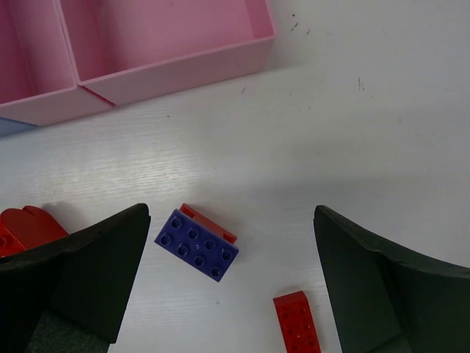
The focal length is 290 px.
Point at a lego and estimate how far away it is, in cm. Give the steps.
Pixel: (292, 308)
Edges: (281, 329), (313, 321)
Apparent span = √((313 − 281)² + (329 − 321)²) = 33 px
Actual span ≈ 3.1 cm
Depth = focal length × actual span / apparent span = 290 × 3.1 / 33 = 27.2 cm
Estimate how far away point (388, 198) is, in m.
0.292
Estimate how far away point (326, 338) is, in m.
0.291
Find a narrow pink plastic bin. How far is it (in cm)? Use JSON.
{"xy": [38, 81], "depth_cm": 27.0}
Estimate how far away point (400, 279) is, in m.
0.068
